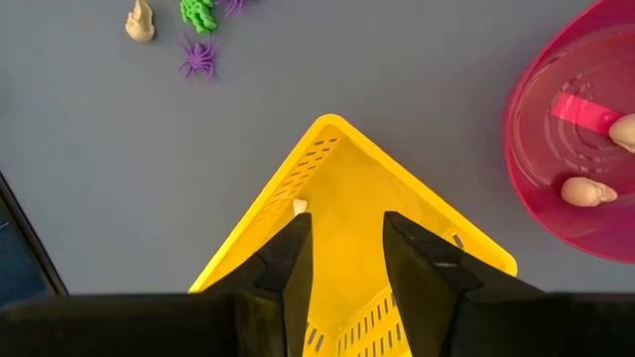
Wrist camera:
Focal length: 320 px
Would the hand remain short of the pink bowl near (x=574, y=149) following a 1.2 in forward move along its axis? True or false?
True
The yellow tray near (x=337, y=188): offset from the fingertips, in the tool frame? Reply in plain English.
Measured from the fingertips in the gripper's own frame, the yellow tray near (x=337, y=188) lies 0.1 in to the right, 1.0 in down and 3.8 in forward.
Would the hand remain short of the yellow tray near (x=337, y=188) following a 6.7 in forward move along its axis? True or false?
False
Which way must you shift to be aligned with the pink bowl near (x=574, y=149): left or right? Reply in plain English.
In this image, the pink bowl near (x=574, y=149) sits on the gripper's right.
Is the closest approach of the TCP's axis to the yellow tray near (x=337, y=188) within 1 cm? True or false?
False
